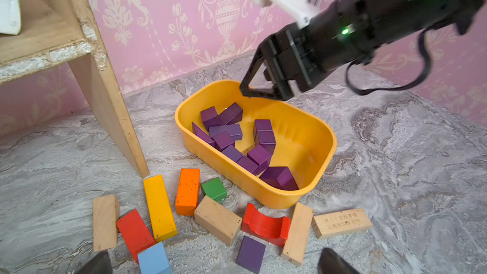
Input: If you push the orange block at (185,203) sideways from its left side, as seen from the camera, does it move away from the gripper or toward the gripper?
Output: toward the gripper
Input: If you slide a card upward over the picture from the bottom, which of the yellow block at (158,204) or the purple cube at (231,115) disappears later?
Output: the purple cube
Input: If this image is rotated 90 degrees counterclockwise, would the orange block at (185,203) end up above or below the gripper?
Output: below
